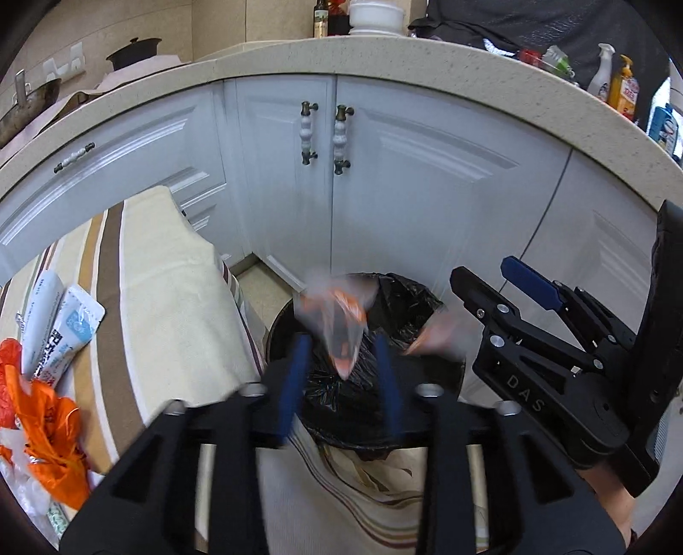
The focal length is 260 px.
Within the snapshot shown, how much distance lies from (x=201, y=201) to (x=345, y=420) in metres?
0.682

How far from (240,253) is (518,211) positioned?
88.0 cm

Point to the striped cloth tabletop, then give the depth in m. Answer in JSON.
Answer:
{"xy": [170, 273], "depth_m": 0.180}

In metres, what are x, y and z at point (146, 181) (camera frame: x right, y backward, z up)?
(-0.492, -0.493, 0.236)

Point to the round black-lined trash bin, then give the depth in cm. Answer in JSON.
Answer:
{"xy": [363, 431], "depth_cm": 31.8}

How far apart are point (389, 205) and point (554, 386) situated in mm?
366

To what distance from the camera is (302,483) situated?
99mm

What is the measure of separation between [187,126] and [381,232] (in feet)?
1.815

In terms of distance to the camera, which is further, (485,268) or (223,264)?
(485,268)

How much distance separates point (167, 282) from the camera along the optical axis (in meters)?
0.173

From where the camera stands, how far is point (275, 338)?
352 mm

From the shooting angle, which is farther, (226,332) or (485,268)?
(485,268)

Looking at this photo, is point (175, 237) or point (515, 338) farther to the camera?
point (175, 237)

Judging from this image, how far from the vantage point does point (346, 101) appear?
338mm

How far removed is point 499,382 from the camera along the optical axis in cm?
8.6

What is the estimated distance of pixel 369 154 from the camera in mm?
372

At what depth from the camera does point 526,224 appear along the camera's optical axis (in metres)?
0.263

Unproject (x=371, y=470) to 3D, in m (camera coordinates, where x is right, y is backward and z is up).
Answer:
(0.064, -0.473, -0.436)

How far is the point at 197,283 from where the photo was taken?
178mm
